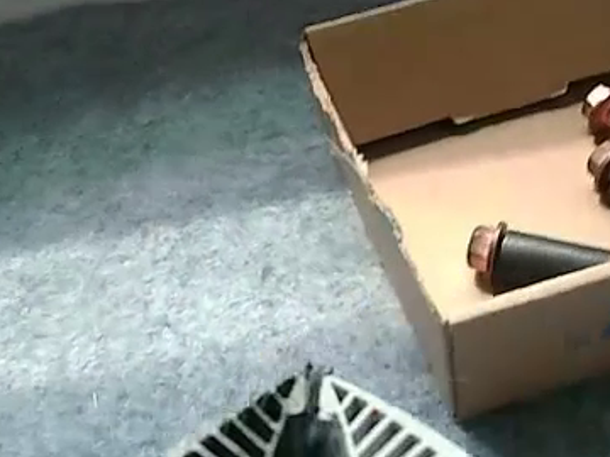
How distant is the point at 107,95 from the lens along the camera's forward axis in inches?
15.24

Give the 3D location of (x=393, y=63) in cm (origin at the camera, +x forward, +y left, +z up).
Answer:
(29.7, -3.4, 6.3)

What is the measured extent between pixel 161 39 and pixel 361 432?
342mm

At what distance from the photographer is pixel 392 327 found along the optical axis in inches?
9.92

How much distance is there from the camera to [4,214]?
0.337m

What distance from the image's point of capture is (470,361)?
0.197 meters

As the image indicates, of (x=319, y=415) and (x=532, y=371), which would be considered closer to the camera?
(x=319, y=415)

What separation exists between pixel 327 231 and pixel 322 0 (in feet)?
0.570

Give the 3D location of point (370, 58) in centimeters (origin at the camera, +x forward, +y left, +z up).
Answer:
(29.6, -2.5, 6.5)

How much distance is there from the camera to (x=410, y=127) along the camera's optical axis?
0.307 metres

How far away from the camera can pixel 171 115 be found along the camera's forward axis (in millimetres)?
365

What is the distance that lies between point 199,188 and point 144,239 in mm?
33

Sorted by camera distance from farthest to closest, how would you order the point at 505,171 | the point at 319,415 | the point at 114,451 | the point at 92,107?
the point at 92,107, the point at 505,171, the point at 114,451, the point at 319,415

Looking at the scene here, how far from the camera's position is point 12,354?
27.8cm

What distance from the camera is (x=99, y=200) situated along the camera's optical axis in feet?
1.085

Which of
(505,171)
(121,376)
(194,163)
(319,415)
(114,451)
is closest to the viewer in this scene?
(319,415)

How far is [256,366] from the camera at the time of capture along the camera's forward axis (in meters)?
0.252

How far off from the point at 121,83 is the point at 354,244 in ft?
0.566

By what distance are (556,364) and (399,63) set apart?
0.457 feet

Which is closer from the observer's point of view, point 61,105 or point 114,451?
point 114,451

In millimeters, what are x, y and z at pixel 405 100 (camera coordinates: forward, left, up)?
(303, -40, 50)

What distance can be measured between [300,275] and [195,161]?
88mm

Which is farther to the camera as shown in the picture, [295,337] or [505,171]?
[505,171]
